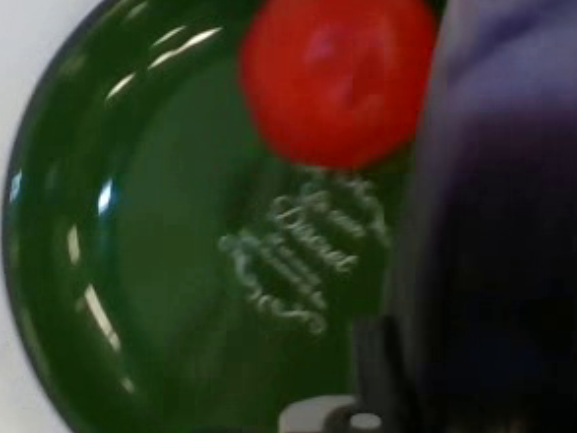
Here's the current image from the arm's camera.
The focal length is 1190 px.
(1) If I drew a straight line from the eggplant at (x=538, y=115) to the point at (x=154, y=34), how long would it be?
Solution: 328 mm.
(2) What's the extra depth of the point at (x=67, y=398) beyond the eggplant at (x=538, y=115)?
Solution: 306 mm.
(3) What's the length of the vector from the point at (x=52, y=384) to the point at (x=548, y=211)?
Solution: 330 mm.
